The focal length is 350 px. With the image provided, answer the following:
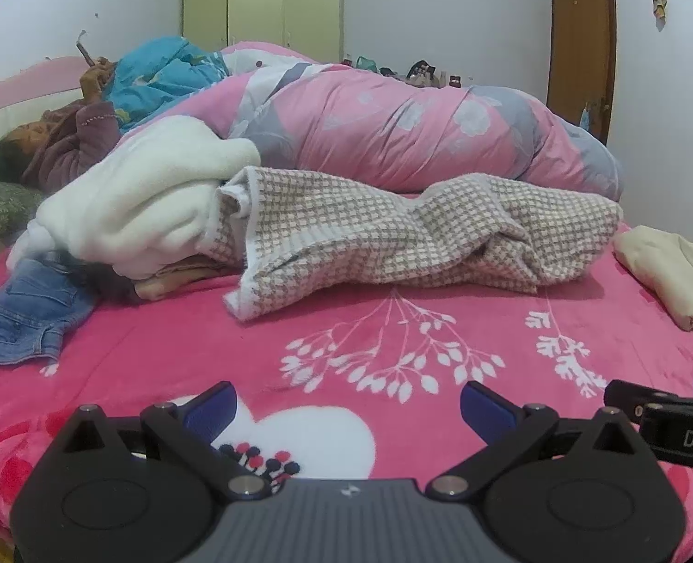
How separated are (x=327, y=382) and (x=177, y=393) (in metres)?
0.137

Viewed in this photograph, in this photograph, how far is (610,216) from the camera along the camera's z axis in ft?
1.199

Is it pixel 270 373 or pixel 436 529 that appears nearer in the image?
pixel 436 529

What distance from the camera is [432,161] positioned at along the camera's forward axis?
68.1 cm

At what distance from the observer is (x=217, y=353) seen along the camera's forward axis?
1.035 ft

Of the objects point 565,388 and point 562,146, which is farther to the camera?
point 562,146

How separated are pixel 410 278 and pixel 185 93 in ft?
2.715

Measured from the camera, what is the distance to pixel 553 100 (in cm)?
214.6

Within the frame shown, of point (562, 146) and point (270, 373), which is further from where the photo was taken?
point (562, 146)

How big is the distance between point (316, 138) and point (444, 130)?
278mm

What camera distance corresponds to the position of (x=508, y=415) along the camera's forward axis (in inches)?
3.76

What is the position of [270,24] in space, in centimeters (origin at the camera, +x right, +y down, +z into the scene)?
(-51.4, -173.8, 180.0)

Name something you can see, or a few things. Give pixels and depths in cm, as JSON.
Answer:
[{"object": "white fleece", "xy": [138, 210], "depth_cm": 36.0}]

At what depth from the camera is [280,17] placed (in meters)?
1.779

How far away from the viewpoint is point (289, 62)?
82.2 centimetres

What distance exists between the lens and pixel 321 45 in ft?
6.288

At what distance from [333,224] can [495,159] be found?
0.505 m

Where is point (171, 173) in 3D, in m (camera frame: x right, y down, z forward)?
(-0.224, -0.141, 0.386)
